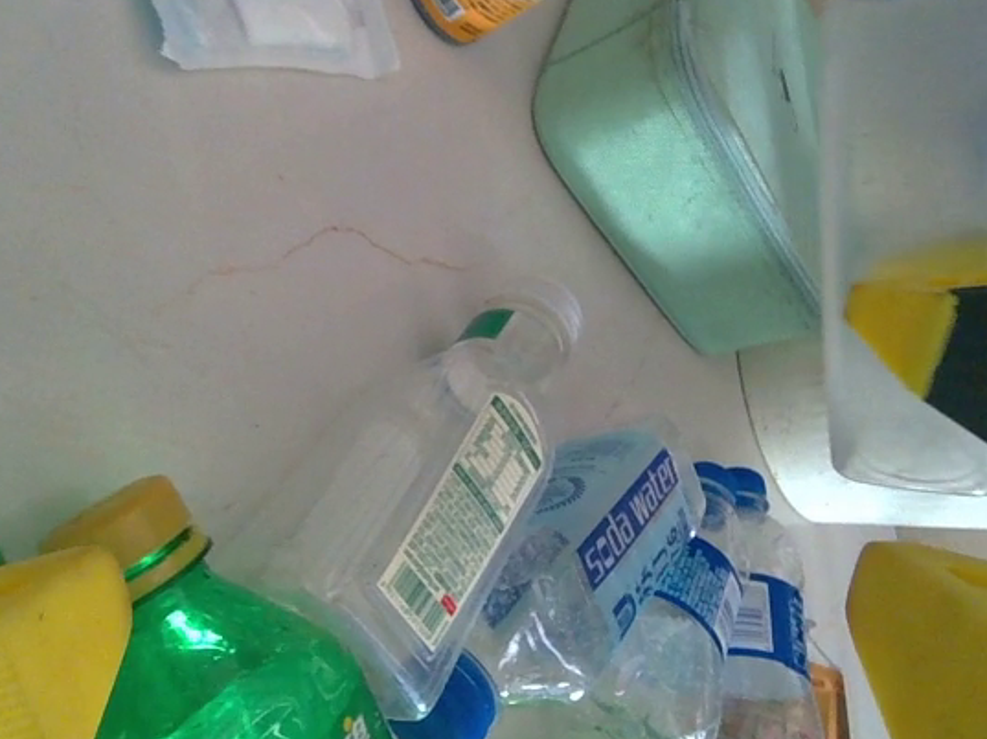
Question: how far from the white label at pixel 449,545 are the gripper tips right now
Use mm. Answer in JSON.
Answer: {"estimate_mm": 101}

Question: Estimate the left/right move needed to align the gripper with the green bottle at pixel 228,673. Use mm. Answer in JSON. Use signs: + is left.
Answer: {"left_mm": 54}

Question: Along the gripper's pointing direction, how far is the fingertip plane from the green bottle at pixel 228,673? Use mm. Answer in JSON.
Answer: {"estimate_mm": 34}

